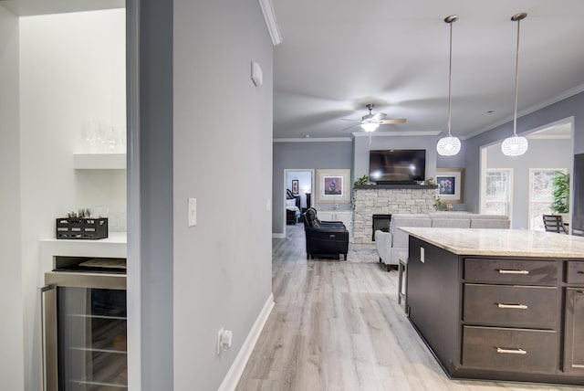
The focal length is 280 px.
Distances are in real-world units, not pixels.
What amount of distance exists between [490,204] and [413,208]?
2.74m

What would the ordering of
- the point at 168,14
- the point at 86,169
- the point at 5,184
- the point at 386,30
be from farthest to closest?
1. the point at 386,30
2. the point at 86,169
3. the point at 5,184
4. the point at 168,14

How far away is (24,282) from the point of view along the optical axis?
133 cm

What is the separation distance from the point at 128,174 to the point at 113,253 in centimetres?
58

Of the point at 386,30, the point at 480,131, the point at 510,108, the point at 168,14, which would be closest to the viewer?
the point at 168,14

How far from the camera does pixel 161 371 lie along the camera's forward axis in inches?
41.5

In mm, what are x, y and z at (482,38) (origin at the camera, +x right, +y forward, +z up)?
(2010, 2912, 1653)

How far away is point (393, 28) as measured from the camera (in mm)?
2744

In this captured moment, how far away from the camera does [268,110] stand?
9.03ft

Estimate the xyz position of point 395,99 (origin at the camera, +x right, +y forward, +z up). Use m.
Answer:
(1.79, 4.77, 1.67)

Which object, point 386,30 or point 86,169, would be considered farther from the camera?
point 386,30

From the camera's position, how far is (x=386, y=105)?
5.12 metres

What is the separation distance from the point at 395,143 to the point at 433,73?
11.4ft

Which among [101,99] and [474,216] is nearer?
[101,99]

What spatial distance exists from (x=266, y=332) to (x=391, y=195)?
17.7 ft

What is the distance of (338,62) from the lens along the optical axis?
11.3ft

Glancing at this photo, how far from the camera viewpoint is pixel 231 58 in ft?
5.42

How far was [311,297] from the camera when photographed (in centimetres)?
329

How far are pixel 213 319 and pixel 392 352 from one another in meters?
1.51

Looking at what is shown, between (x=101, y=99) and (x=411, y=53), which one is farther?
(x=411, y=53)

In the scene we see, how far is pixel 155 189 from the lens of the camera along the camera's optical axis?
1.03m

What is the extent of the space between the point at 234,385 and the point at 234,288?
590mm

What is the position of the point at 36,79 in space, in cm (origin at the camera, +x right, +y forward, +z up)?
(-132, 142, 59)
